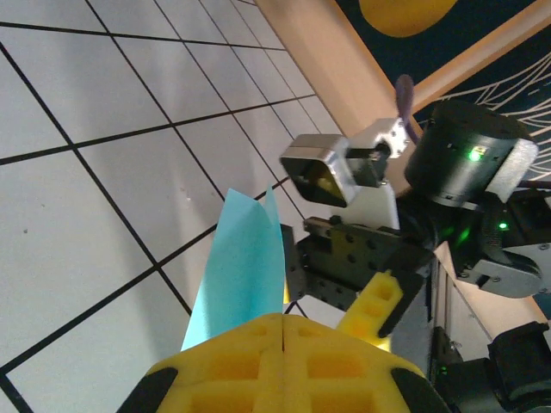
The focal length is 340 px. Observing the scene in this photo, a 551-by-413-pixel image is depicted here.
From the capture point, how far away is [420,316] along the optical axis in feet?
0.561

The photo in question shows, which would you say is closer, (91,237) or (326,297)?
(91,237)

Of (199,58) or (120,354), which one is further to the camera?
(199,58)

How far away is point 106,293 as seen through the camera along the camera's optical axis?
20.2 cm

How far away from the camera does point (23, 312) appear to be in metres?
0.169

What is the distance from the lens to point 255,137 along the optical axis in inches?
16.18

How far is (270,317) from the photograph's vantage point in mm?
89

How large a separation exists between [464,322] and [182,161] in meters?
0.628

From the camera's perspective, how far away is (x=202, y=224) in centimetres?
28.4

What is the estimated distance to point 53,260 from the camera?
0.190 metres

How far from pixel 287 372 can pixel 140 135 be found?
261 millimetres

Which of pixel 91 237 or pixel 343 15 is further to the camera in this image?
pixel 343 15

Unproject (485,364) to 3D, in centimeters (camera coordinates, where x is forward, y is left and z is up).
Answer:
(40.5, -25.4, -18.8)

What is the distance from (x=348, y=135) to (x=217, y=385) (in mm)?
655

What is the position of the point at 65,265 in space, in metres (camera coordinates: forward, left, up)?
(0.193, 0.119, -0.033)

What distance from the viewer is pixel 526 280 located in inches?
9.24

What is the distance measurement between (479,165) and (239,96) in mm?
297
